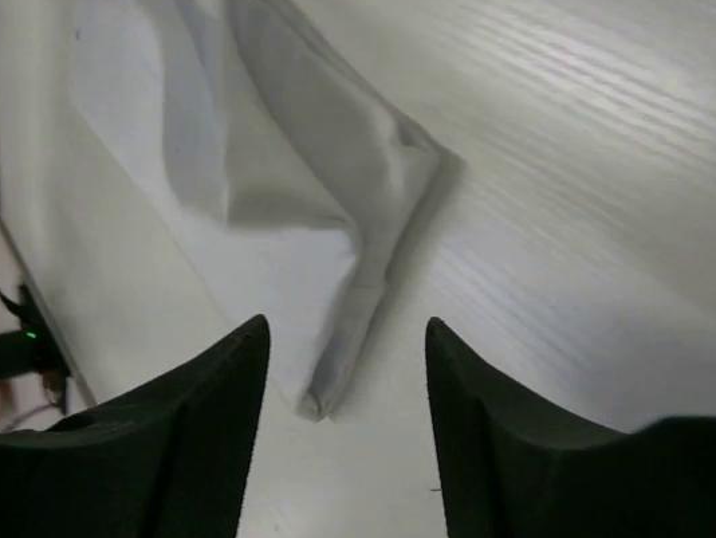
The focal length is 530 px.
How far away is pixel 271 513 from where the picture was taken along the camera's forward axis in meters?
0.35

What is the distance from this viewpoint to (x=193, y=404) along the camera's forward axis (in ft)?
0.28

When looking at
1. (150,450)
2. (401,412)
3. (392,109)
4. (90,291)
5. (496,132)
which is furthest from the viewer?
(90,291)

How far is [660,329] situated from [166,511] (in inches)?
5.70

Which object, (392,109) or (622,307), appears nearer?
(622,307)

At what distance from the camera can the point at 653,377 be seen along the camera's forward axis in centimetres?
16.0

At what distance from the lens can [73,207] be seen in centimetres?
53.8

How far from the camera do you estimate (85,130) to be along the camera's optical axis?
0.47m

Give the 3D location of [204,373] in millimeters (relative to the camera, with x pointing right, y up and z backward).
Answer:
(-29, -19, -99)

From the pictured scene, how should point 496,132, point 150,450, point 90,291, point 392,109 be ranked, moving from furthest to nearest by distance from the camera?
1. point 90,291
2. point 392,109
3. point 496,132
4. point 150,450

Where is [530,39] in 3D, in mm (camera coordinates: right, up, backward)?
(56, 75, -168)

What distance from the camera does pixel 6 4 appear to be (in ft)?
1.91

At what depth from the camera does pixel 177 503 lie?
76 millimetres

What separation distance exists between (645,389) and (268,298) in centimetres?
18.1

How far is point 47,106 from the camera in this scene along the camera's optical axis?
0.54 meters

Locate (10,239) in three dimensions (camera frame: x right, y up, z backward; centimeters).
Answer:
(-51.2, 4.4, -77.5)

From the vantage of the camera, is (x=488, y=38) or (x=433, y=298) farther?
(x=433, y=298)

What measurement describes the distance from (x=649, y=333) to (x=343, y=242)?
122 millimetres

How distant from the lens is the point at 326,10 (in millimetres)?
231

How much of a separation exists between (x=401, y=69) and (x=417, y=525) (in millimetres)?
206

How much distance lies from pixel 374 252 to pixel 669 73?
129mm

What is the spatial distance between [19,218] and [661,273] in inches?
31.04

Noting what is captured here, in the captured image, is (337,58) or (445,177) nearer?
(445,177)
